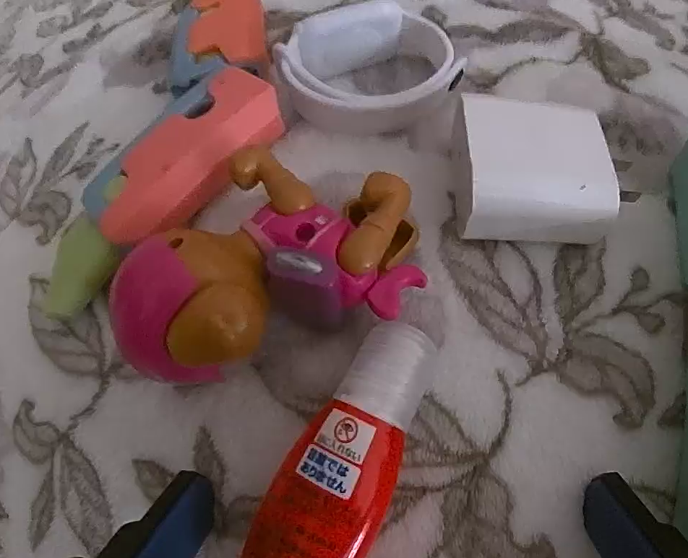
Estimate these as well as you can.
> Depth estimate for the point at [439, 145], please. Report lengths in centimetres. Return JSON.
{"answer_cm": 14.0}
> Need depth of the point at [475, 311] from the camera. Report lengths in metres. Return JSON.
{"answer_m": 0.116}
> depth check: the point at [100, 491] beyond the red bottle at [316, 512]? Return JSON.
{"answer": true}
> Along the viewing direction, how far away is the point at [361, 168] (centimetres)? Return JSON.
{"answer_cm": 14.0}
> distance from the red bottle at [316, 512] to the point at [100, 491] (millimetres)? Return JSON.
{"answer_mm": 74}
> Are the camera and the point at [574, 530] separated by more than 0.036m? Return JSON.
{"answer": true}
